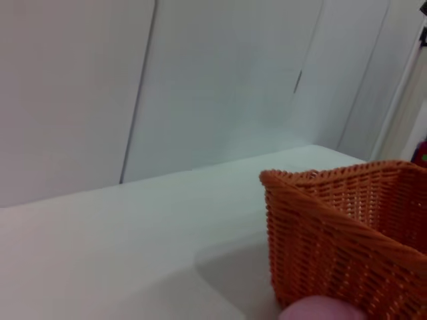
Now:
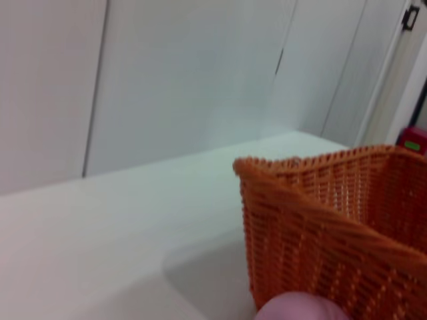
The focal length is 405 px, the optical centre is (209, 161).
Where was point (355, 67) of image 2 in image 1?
[370, 84]
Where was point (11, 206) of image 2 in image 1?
[62, 206]
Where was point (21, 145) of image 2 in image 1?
[72, 153]
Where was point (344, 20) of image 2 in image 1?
[360, 41]
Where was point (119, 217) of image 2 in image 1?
[154, 219]
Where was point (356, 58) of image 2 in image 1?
[372, 76]
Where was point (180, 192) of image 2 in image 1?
[206, 198]
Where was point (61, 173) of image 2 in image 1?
[102, 178]
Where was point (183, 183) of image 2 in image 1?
[209, 190]
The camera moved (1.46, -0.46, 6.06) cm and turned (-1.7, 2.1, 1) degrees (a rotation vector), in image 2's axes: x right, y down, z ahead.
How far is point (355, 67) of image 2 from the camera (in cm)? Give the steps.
Same point in image 1: (370, 84)
Lens distortion: small
With the camera's turn undone = (370, 84) rotated by (1.7, -2.1, -1) degrees = (353, 70)
Shift in y = 70 − 67 = 3 px, too small to triangulate
Estimated depth ≈ 118.1 cm
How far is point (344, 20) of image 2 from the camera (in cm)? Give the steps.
Same point in image 1: (360, 41)
Lens distortion: small
With the camera's turn undone = (360, 41) rotated by (1.7, -2.1, -1) degrees = (342, 27)
Shift in y = 27 − 20 = 7 px, too small to triangulate
Estimated depth ≈ 99.8 cm
